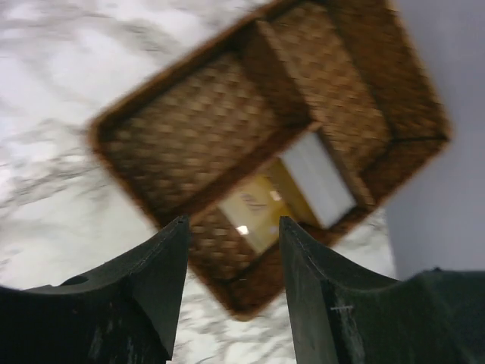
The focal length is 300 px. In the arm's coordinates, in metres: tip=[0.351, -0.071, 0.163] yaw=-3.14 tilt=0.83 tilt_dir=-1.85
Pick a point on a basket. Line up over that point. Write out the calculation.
Basket: pixel (243, 100)
Where the gripper would land: (207, 202)
Error right in the image ~ 0.050 m
Error up in the image ~ 0.091 m
Image right, in the arm's axes = (cos(yaw), sin(yaw)) = (cos(-3.14), sin(-3.14)) = (-1.000, -0.002)
Image up, in the arm's axes = (-sin(yaw), cos(yaw)) = (0.002, -1.000)
Move = error right * image right + error up * image up = 0.050 * (-1.000, -0.002) + 0.091 * (0.002, -1.000) = (-0.050, -0.091) m
Goal = tip + move = (0.351, -0.071) + (-0.050, -0.091) = (0.301, -0.162) m
Length of the move = sqrt((-0.050)**2 + (-0.091)**2) = 0.104 m
Lined up to begin with (within 0.02 m)? 0.104 >= 0.02, so no
